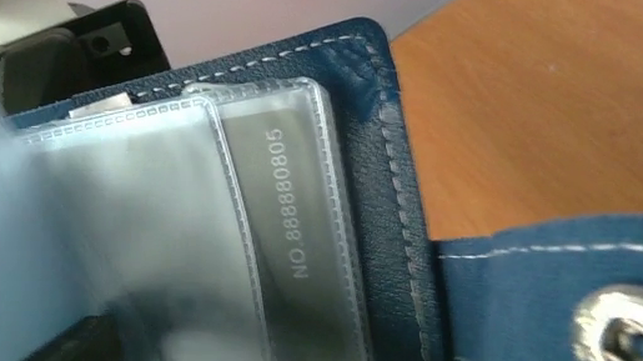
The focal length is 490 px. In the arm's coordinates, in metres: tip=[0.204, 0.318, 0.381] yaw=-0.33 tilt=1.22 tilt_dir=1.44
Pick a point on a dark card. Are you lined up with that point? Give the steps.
Dark card: pixel (287, 196)
Spot straight below the gripper: (280, 341)
Error right in the picture ≈ 0.014 m
Error up in the picture ≈ 0.014 m
Picture right, in the arm's axes = (cos(yaw), sin(yaw)) = (cos(-0.33), sin(-0.33)) = (0.946, -0.324)
Picture up, in the arm's axes = (-sin(yaw), cos(yaw)) = (0.324, 0.946)
Move = error right × picture right + error up × picture up = 0.014 × (0.946, -0.324) + 0.014 × (0.324, 0.946) = (0.018, 0.009) m
New position = tip + move = (0.204, 0.318) + (0.018, 0.009) = (0.222, 0.327) m
Length of the move = √(0.018² + 0.009²) = 0.02012 m
Lined up (within 0.02 m)? 0.02012 ≥ 0.02, so no
